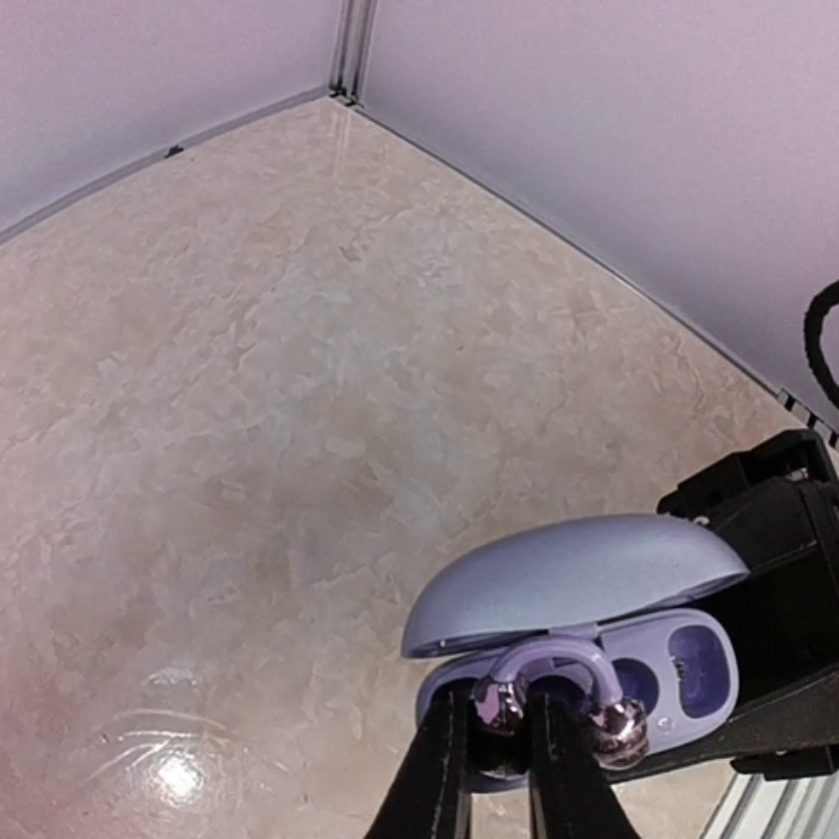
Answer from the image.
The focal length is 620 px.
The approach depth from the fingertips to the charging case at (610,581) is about 12mm.
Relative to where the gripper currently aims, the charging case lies 18mm right and 22mm up.
